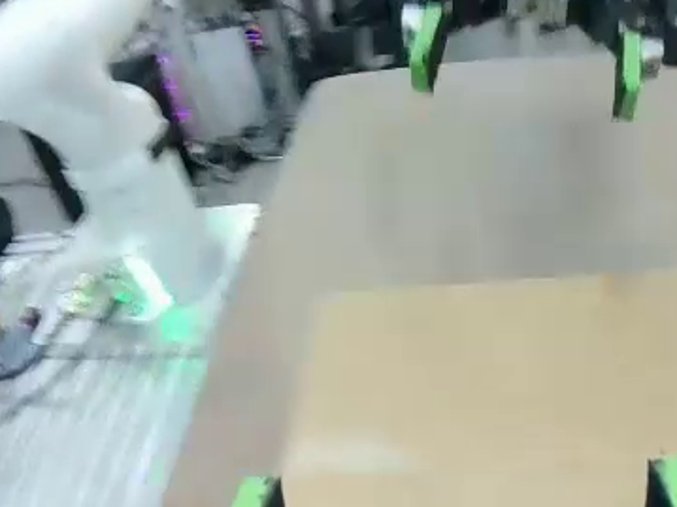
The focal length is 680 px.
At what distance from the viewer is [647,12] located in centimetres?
30.8

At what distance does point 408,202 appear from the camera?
608 millimetres

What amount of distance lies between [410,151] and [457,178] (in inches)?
2.78

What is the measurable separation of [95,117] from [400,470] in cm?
45.3

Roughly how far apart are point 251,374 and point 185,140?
1976 mm

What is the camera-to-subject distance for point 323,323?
1.201 ft

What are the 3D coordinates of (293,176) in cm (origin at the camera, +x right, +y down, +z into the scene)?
(-4.6, -7.7, 68.1)

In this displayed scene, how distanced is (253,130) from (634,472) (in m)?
2.19

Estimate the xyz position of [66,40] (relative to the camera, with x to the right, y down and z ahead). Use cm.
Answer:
(-22.9, -17.7, 52.1)

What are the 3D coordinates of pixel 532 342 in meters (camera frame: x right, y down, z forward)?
(0.097, 0.045, 0.331)

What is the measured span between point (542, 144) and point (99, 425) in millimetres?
529

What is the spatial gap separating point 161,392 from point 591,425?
0.49 meters

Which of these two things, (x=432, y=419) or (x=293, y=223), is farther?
(x=293, y=223)

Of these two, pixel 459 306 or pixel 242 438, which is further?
pixel 242 438

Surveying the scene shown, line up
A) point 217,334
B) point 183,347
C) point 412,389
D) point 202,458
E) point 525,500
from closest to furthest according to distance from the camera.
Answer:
1. point 525,500
2. point 412,389
3. point 202,458
4. point 217,334
5. point 183,347

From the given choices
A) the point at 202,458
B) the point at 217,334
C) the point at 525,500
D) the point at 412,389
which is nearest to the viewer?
the point at 525,500

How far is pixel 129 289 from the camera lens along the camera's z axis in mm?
726

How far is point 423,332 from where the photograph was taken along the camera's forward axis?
0.35 m

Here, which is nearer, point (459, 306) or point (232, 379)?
point (459, 306)

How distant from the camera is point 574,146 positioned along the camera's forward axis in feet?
2.05

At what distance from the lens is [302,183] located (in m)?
0.67

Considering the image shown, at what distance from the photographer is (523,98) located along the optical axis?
70.7cm

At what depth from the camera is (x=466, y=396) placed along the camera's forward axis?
31.5 centimetres
